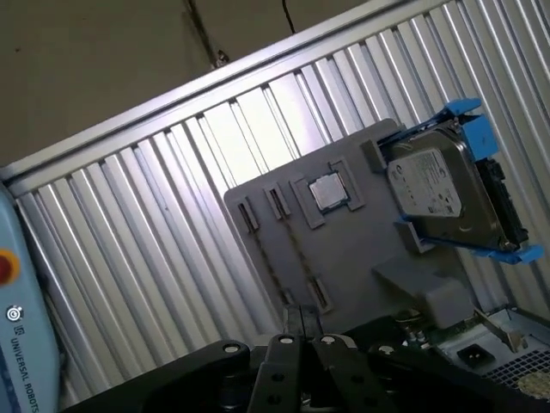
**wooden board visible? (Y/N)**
N.

